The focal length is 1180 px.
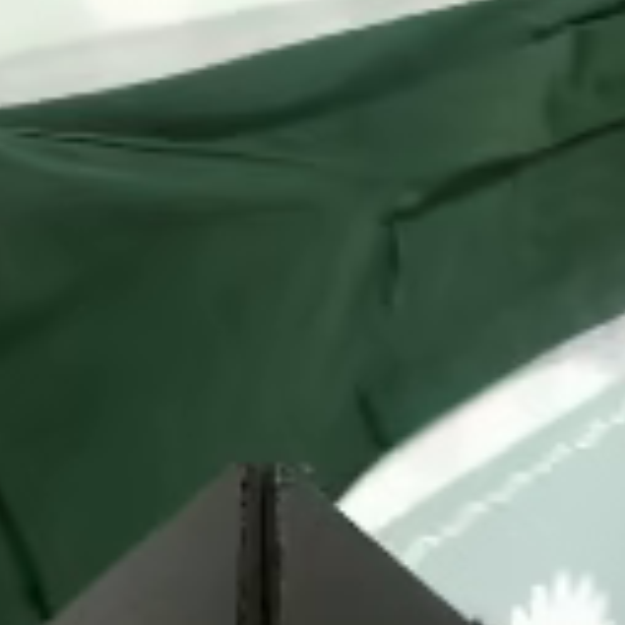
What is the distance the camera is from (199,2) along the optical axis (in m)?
0.37

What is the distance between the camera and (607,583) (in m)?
0.58

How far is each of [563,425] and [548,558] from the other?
6.1 cm

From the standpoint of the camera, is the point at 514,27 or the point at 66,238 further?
the point at 514,27

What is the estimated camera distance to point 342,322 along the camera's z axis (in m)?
0.43

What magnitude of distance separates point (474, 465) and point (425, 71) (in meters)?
0.16

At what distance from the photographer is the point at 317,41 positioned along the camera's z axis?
412 mm

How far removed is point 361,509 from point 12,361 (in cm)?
16.7

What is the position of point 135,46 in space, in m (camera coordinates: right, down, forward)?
(-0.053, -0.080, 0.355)

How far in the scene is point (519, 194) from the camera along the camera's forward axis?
1.651 ft

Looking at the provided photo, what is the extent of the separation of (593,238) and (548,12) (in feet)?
0.34

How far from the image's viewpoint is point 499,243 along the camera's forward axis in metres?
0.49

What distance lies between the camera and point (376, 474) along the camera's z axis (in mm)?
452

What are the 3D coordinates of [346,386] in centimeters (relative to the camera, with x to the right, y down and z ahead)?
(1.3, 2.7, 43.5)

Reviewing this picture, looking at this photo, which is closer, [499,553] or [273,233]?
[273,233]

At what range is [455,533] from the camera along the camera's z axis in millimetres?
487

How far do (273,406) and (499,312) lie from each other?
13.7 centimetres

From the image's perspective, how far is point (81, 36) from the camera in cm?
34.1

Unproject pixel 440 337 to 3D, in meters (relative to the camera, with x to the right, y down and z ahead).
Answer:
(0.051, 0.010, 0.472)

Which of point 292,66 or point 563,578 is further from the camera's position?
point 563,578

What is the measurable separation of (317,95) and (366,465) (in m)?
0.14
